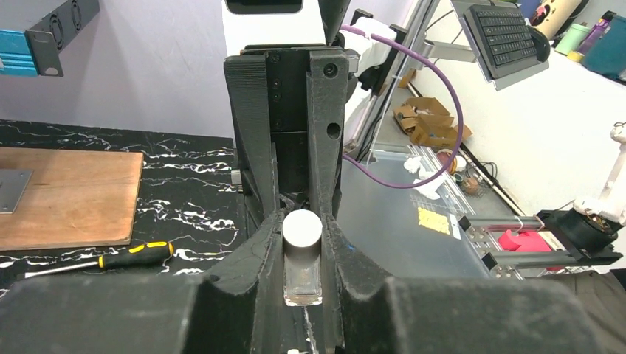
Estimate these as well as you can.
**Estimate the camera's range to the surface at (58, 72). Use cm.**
31.9 centimeters.

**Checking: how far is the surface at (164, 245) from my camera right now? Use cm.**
50.9 centimeters, roughly.

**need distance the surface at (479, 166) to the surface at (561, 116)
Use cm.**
I get 69.6 centimeters.

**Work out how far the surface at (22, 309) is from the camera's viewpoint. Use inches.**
Depth: 1.2 inches.

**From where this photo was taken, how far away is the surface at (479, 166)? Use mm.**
2624 millimeters.

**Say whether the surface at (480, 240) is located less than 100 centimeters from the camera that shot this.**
yep

